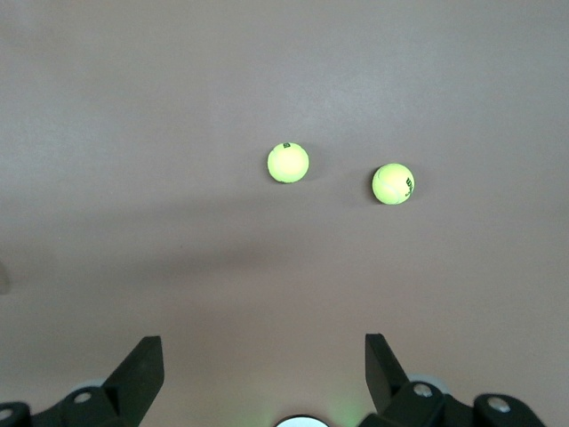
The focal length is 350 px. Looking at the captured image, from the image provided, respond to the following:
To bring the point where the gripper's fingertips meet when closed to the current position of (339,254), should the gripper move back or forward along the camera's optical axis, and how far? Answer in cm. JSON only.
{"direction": "forward", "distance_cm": 47.4}

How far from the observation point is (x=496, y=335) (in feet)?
2.189

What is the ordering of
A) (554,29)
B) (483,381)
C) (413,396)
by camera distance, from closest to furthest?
1. (413,396)
2. (554,29)
3. (483,381)

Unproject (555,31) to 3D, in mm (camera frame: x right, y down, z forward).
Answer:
(436, -297, 555)

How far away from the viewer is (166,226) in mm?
631

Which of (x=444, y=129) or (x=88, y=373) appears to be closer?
(x=444, y=129)

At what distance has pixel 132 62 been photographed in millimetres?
574

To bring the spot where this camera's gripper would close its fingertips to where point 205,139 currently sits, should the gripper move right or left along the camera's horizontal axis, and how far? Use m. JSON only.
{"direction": "left", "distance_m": 0.130}

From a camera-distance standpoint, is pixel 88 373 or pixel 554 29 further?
pixel 88 373

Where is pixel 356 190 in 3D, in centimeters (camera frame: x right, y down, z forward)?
(12.4, -4.3, 61.4)

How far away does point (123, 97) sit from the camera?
1.922 ft

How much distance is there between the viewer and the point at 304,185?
2.010 feet

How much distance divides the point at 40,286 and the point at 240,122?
0.500 m

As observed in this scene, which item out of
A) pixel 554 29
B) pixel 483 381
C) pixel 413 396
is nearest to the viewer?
pixel 413 396

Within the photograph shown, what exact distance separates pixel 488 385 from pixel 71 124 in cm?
93.8

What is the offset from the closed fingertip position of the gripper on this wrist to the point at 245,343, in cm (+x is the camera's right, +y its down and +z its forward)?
(-7.0, 19.5, 51.4)

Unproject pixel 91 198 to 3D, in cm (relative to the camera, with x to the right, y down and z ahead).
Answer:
(-35.6, -2.9, 62.3)

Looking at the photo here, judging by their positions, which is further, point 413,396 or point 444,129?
point 444,129

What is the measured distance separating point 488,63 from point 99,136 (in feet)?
2.216

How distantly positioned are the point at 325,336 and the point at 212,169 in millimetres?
386

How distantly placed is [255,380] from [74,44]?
0.696 metres

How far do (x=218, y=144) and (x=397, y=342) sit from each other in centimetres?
51.0

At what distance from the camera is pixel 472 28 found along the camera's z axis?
1.823 feet

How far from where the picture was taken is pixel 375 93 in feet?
1.900

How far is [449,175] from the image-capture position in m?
0.605

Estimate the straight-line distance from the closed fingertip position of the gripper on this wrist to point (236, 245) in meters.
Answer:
0.480

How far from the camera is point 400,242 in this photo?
0.632 meters
